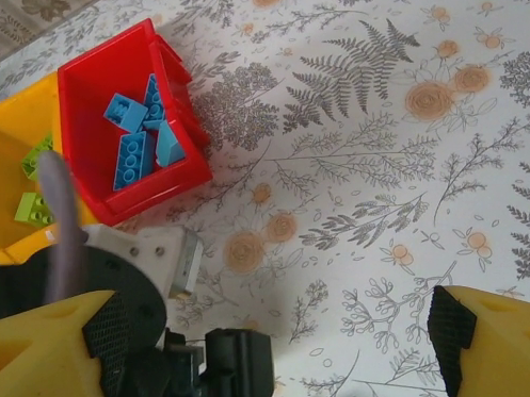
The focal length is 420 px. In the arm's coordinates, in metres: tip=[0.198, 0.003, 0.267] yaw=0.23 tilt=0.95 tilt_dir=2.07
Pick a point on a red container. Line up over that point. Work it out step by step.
Red container: pixel (165, 191)
Spot straight below the gripper: (395, 340)
Error right in the image ≈ -0.189 m
Error up in the image ≈ 0.133 m
Image right, in the arm's axes = (cos(yaw), sin(yaw)) = (cos(0.23), sin(0.23)) = (0.974, 0.228)
Image up, in the arm's axes = (-sin(yaw), cos(yaw)) = (-0.228, 0.974)
Move = error right · image right + error up · image up = -0.189 · (0.974, 0.228) + 0.133 · (-0.228, 0.974) = (-0.214, 0.086) m
New position = tip + move = (0.198, 0.003) + (-0.214, 0.086) = (-0.016, 0.089) m
Distance to move = √((-0.214)² + 0.086²) = 0.231 m
Lined up before the move (within 0.02 m)? 0.231 ≥ 0.02, so no
